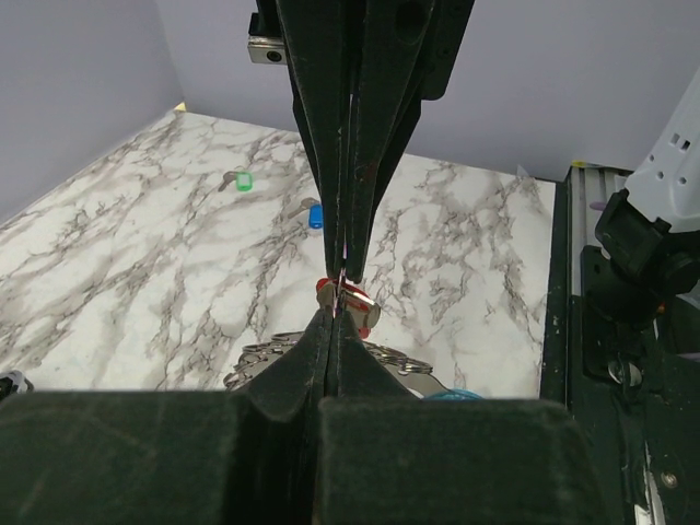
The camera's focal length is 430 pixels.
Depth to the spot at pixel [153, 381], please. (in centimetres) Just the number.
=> 41.5
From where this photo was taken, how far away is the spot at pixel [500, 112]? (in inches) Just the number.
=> 26.5
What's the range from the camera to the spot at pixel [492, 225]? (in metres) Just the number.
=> 0.585
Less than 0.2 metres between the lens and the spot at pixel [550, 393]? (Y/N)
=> N
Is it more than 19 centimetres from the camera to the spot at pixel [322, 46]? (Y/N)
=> N
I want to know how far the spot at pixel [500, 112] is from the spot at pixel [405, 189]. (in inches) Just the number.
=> 8.0
